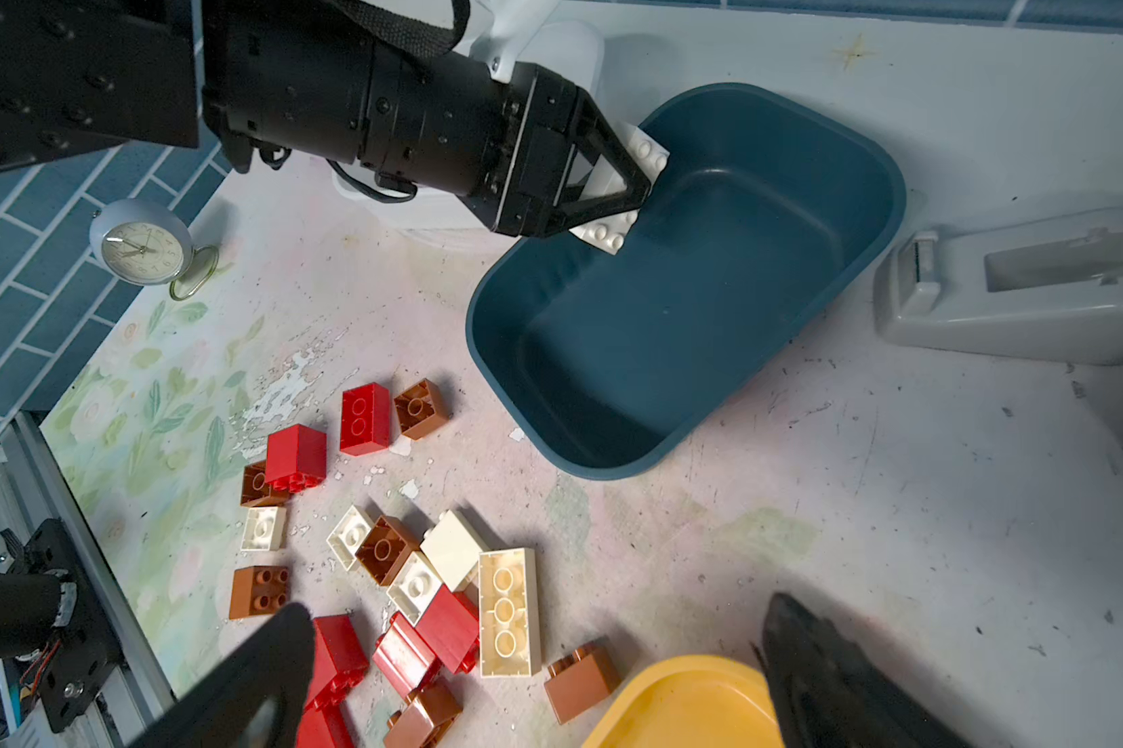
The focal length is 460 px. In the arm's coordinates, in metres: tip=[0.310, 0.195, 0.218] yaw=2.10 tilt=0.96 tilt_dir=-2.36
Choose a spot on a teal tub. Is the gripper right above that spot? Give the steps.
Teal tub: at (882, 167)
Spot straight below the gripper: (643, 604)
Gap right in the picture: about 0.156 m
Gap up in the picture: about 0.197 m
Picture right, in the arm's axes = (cos(yaw), sin(yaw)) = (cos(2.10), sin(2.10)) = (-0.505, 0.863)
Picture up, in the arm's axes = (-sin(yaw), cos(yaw)) = (-0.863, -0.505)
Move = gap right * picture right + gap up * picture up = 0.156 * (-0.505, 0.863) + 0.197 * (-0.863, -0.505) = (-0.249, 0.035) m
Goal = tip + move = (0.310, 0.195) + (-0.249, 0.035) = (0.061, 0.230) m
Length of the move = sqrt((-0.249)^2 + 0.035^2) = 0.251 m
Lined up (within 0.02 m)? 0.251 >= 0.02, so no
